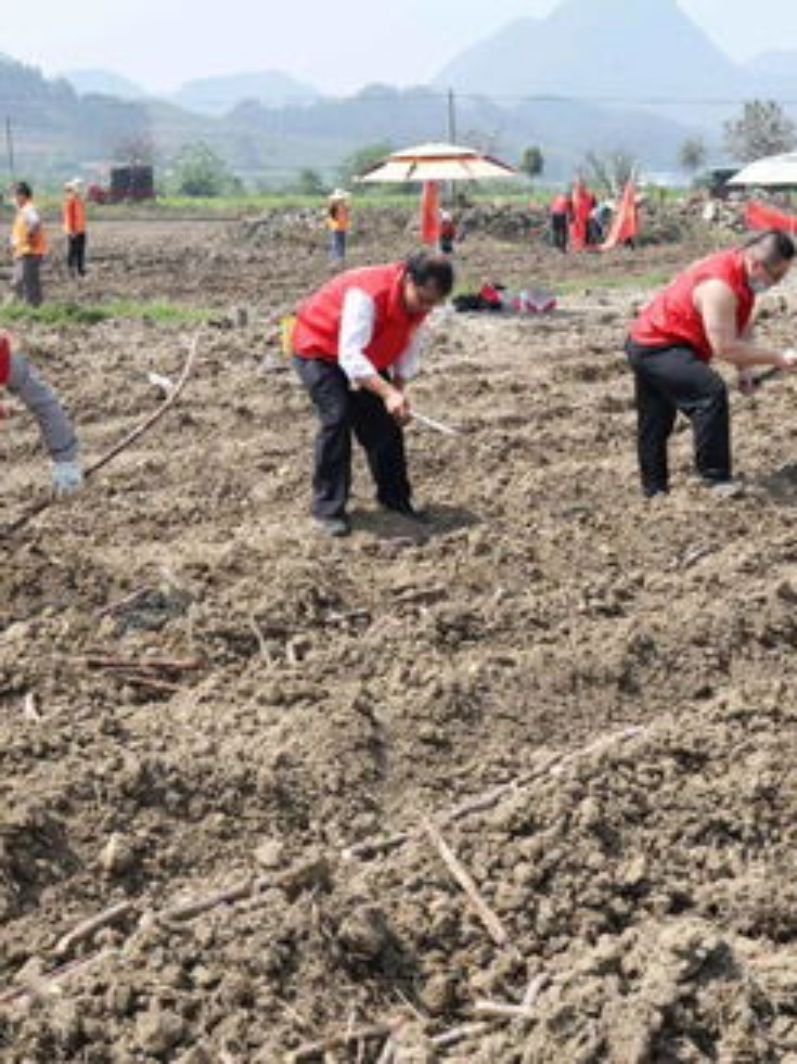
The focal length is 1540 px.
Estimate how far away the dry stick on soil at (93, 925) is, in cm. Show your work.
Edge pixels: (51, 955), (134, 900)
True size ≈ 24.1 cm
Apparent size = √((134 - 51)² + (955 - 900)²) = 100 px
Distance from the camera = focal length · true size / apparent size = 1540 · 24.1 / 100 = 371.1 cm
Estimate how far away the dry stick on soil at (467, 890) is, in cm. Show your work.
Edge pixels: (427, 822), (505, 944)
True size ≈ 36.3 cm
Apparent size = √((505 - 427)² + (944 - 822)²) = 145 px
Distance from the camera = focal length · true size / apparent size = 1540 · 36.3 / 145 = 385.5 cm
